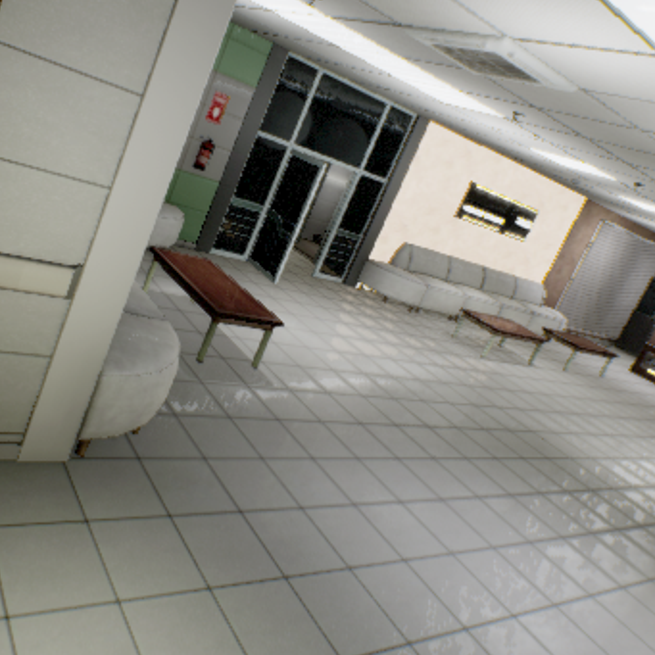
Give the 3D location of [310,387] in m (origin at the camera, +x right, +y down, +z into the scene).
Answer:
(-0.21, 0.55, 6.23)

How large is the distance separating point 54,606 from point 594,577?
412 cm

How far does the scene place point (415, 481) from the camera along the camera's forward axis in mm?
5387

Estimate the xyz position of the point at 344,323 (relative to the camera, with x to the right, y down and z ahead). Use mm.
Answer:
(189, -108, 9001)

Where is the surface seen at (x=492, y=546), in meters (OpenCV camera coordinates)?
(1.14, 1.54, 4.98)

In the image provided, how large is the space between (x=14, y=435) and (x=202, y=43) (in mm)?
2319

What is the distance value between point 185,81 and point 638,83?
294cm

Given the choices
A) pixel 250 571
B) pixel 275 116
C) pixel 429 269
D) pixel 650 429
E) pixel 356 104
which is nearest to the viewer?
pixel 250 571

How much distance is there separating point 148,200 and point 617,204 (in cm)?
1259

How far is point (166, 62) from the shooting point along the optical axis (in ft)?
8.97

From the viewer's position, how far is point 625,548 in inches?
239

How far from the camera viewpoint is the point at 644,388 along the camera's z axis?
1442 cm

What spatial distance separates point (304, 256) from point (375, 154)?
279 centimetres

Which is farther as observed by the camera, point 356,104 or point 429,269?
point 429,269

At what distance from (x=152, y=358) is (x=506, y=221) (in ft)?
36.4

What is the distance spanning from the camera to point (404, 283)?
37.3ft

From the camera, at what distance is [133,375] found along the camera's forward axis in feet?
11.7

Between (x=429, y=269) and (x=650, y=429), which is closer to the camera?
(x=650, y=429)

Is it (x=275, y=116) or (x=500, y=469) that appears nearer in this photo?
(x=500, y=469)

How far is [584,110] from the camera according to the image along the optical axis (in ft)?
17.9

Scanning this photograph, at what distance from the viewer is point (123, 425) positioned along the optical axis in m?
3.69

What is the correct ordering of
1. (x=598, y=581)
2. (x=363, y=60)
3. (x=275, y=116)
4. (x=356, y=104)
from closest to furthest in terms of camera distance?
(x=598, y=581)
(x=363, y=60)
(x=275, y=116)
(x=356, y=104)

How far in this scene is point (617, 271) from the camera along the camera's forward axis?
17193mm
